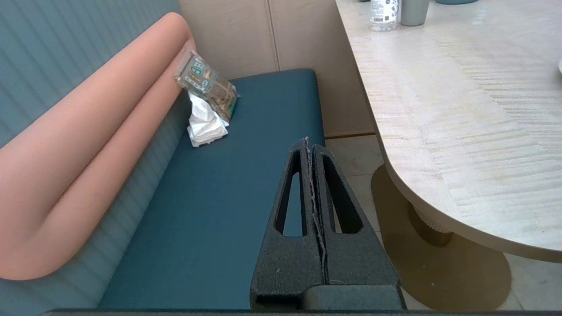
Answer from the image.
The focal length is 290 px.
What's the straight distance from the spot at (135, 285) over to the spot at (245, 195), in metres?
Around 0.345 metres.
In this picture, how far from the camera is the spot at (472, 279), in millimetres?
About 944 millimetres from the camera.
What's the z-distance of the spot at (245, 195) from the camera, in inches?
I'd say 32.2 inches.
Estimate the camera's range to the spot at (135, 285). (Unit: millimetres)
Estimated at 651 millimetres.
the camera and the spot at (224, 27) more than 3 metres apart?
no
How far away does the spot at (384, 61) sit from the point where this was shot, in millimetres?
Depth: 616 millimetres.
